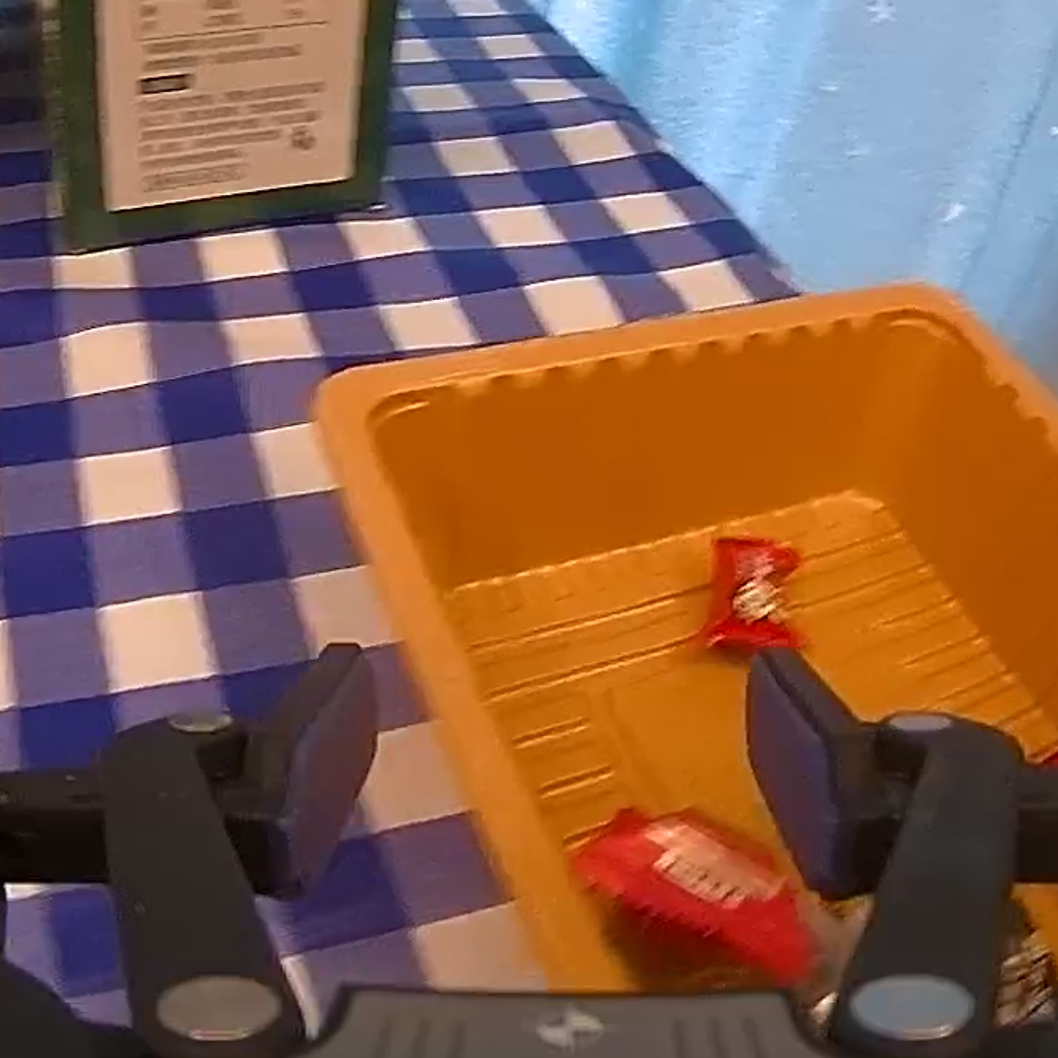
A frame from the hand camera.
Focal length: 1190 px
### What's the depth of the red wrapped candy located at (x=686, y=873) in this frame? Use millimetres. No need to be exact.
226

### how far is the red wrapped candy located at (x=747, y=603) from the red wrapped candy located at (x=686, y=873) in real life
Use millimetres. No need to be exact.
109

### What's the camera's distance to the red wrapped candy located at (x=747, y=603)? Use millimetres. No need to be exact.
324

